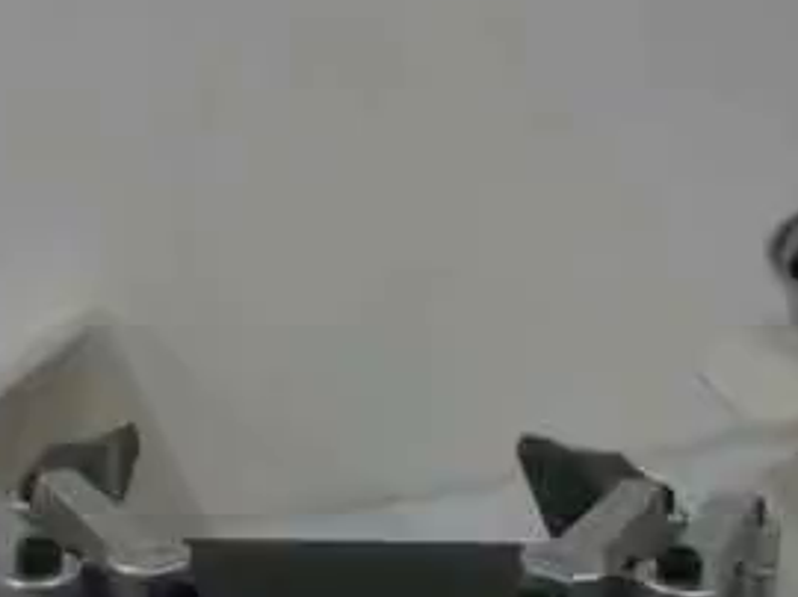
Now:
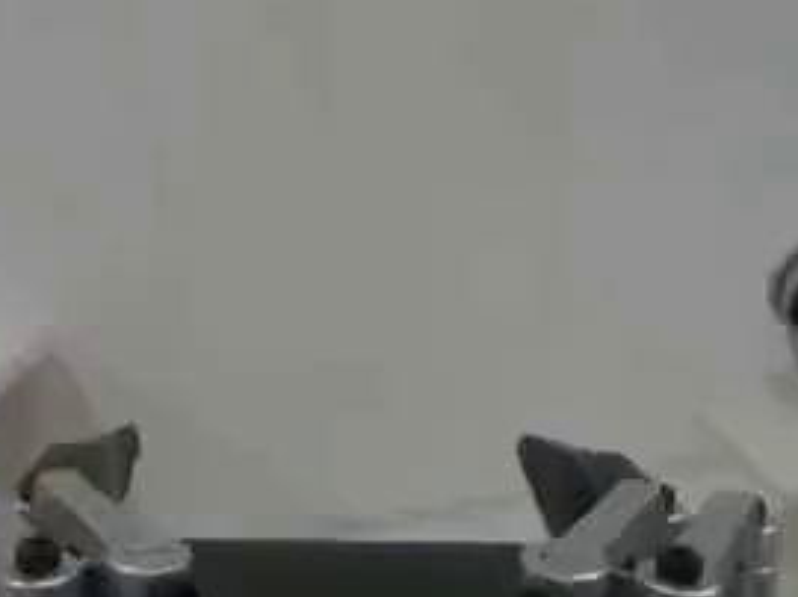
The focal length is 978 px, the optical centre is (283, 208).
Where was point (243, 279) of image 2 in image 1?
[281, 253]
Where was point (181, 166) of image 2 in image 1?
[221, 144]
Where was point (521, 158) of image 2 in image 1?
[553, 132]
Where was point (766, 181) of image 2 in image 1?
out of view
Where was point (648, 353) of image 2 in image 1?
[683, 327]
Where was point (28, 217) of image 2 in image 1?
[76, 194]
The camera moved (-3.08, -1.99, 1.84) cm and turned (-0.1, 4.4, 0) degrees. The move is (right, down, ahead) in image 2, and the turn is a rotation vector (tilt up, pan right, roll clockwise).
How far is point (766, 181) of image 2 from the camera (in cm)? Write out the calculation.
In image 1: out of view, so can't triangulate
Estimated depth ~ 67.0 cm
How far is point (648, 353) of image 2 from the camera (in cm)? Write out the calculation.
In image 1: (683, 327)
Lens distortion: small
Corrected for the turn = (683, 327) rotated by (0.1, -4.4, 0) degrees = (598, 322)
Shift in x = 598 - 648 = -50 px
Pixels from centre = 598 - 283 = 315 px
Depth = (focal length * move right - pixels from centre * move ahead) / shift = (978 * (-3.08) - 315 * 1.84) / (-50) = (-3012.24 - 579.6) / (-50) = -3591.84 / (-50) = 71.8 cm
